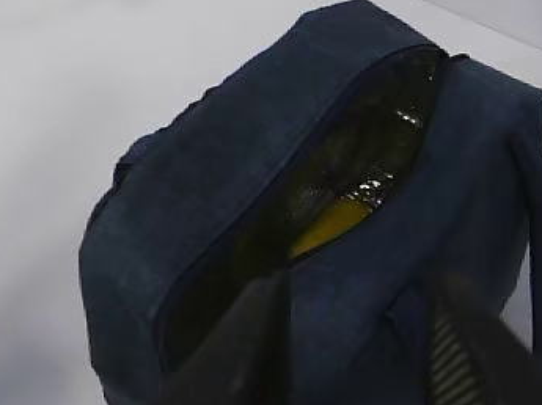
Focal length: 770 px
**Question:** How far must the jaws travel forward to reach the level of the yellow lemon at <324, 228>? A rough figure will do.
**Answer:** Looking down the gripper's axis, the fingertips are behind the yellow lemon at <324, 228> by 18 centimeters.

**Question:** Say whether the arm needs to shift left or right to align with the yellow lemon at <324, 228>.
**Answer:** Relative to the gripper, the yellow lemon at <324, 228> is on the left.

